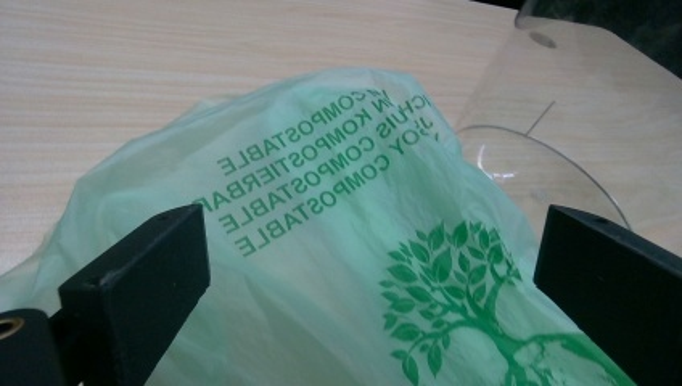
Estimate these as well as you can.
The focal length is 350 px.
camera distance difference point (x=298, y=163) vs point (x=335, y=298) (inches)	1.0
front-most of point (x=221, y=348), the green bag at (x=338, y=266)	point (x=221, y=348)
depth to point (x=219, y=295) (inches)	5.1
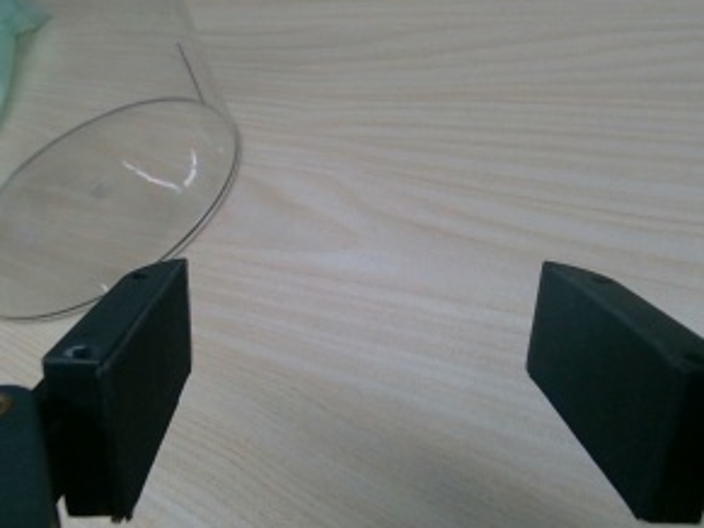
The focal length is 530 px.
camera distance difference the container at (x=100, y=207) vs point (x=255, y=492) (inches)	3.7
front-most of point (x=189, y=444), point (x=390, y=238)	point (x=189, y=444)
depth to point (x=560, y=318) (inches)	3.7
